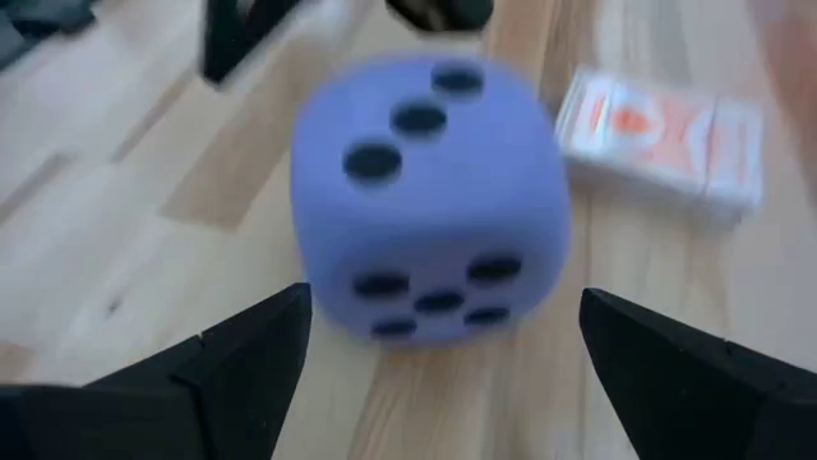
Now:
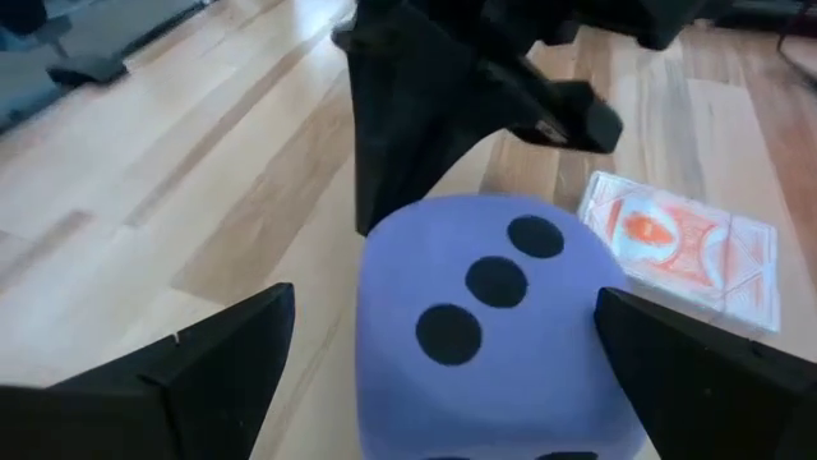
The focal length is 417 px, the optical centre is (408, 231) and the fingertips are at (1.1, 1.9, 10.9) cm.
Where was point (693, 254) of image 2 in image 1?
[676, 140]
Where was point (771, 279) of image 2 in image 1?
[755, 157]
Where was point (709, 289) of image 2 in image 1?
[691, 171]
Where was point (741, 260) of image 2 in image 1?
[724, 142]
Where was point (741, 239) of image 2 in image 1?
[725, 122]
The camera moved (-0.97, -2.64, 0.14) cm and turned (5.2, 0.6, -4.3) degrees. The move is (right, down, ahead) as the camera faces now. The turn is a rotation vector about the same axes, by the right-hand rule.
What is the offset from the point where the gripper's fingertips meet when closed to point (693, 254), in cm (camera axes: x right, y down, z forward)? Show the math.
Match in image 1: (676, 140)
Lens distortion: small
Without the rotation = (676, 140) rotated by (-5.2, -0.6, 4.3) degrees = (671, 199)
Disparity in y = 199 - 254 = -55 px
Pixels from centre = 199 - 231 = -32 px
Depth = (focal length * move down - pixels from centre * move ahead) / disparity = (417 * (-2.64) - (-32) * 0.14) / (-55) = (-1100.88 - (-4.48)) / (-55) = -1096.4 / (-55) = 19.9 cm
Right of the camera = (x - centre x) * depth / focal length = (693 - 408) * 19.9 / 417 = 13.6 cm
Down from the camera = (y - centre y) * depth / focal length = (254 - 231) * 19.9 / 417 = 1.1 cm
From the fingertips = (right, down, depth) - fingertips = (13.6, 1.1, 19.9) - (1.1, 1.9, 10.9) = (12.5, -0.8, 9.0) cm
If I closed now, would that point be between the fingertips? no
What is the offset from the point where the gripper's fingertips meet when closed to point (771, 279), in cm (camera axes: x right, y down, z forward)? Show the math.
Match in image 1: (755, 157)
Lens distortion: small
Without the rotation = (755, 157) rotated by (-5.2, -0.6, 4.3) degrees = (748, 221)
Disparity in y = 221 - 279 = -58 px
Pixels from centre = 221 - 231 = -10 px
Depth = (focal length * move down - pixels from centre * move ahead) / disparity = (417 * (-2.64) - (-10) * 0.14) / (-58) = (-1100.88 - (-1.4)) / (-58) = -1099.48 / (-58) = 19.0 cm
Right of the camera ~ 16.8 cm
Down from the camera ~ 2.2 cm
From the fingertips = (right, down, depth) - fingertips = (16.8, 2.2, 19.0) - (1.1, 1.9, 10.9) = (15.7, 0.3, 8.1) cm
If I closed now, would that point be between the fingertips? no
